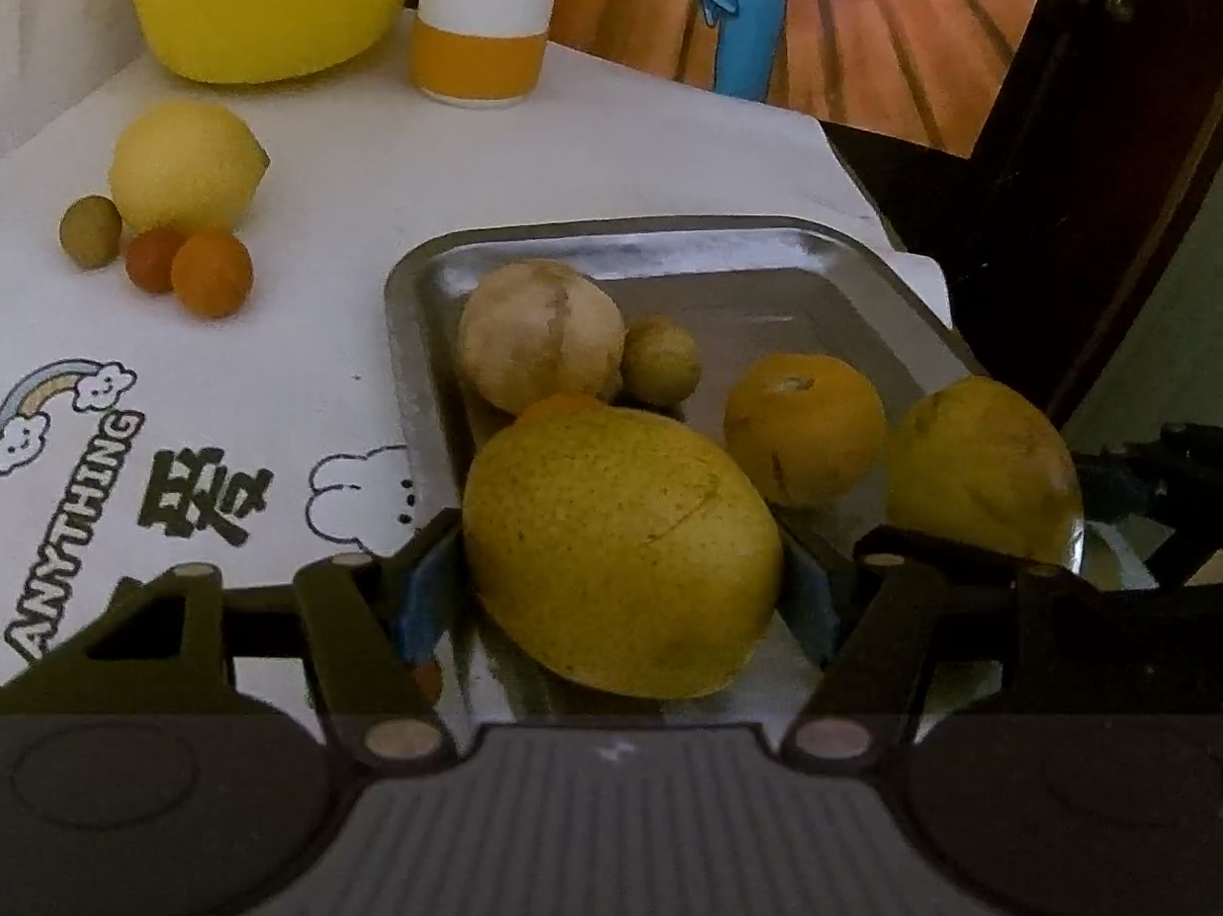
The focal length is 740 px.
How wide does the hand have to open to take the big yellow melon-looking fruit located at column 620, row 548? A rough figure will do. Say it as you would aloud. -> fifty-eight millimetres
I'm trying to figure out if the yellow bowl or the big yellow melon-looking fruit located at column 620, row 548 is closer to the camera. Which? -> the big yellow melon-looking fruit
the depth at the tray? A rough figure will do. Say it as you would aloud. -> two hundred ninety-three millimetres
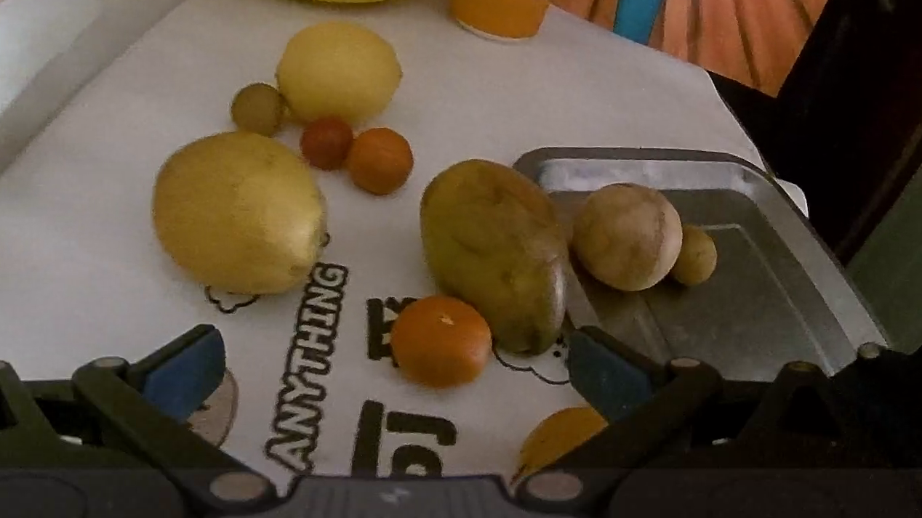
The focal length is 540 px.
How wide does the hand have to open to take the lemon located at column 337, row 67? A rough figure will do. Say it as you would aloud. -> sixty-one millimetres
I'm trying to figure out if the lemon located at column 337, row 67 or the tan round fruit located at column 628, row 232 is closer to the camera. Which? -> the tan round fruit
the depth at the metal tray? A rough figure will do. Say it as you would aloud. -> two hundred thirty-one millimetres
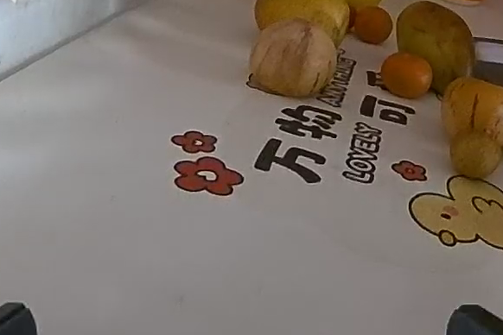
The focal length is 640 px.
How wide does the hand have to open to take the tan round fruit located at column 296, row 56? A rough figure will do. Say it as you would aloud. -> forty-seven millimetres
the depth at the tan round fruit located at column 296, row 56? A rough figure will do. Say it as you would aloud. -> three hundred forty-nine millimetres
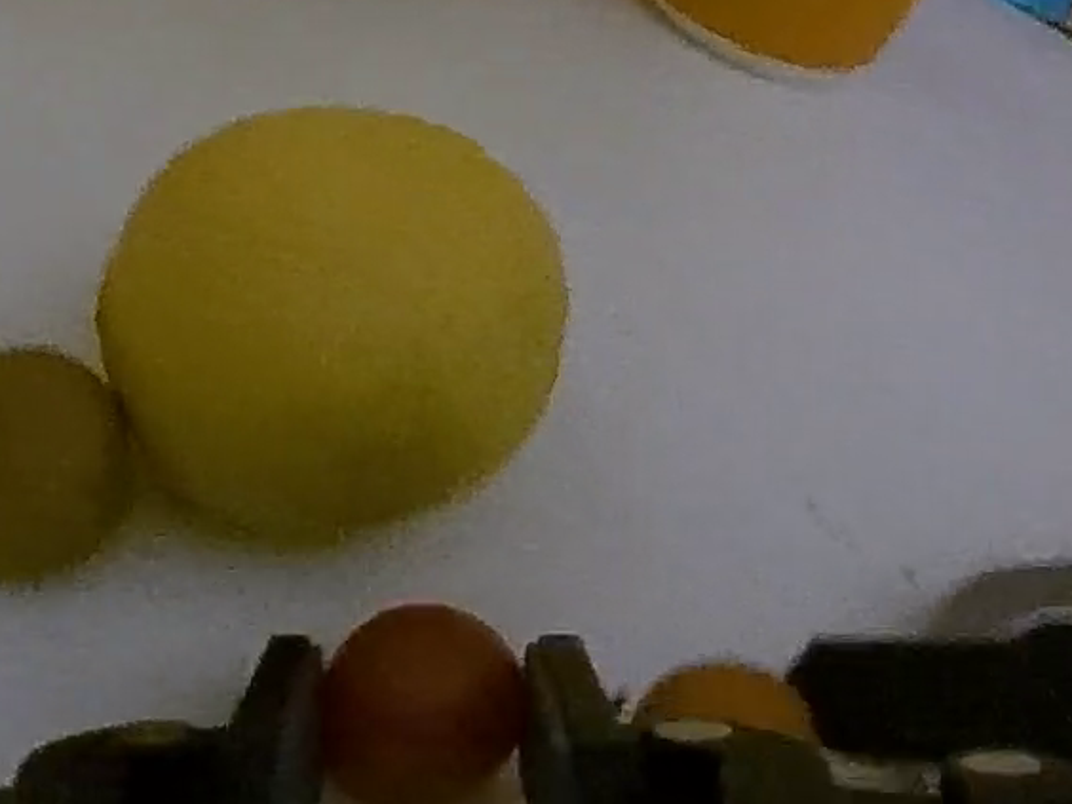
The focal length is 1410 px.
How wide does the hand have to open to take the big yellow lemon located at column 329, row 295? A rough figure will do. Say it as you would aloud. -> fifty-seven millimetres
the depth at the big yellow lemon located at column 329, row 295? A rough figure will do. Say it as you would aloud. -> one hundred fifty-nine millimetres
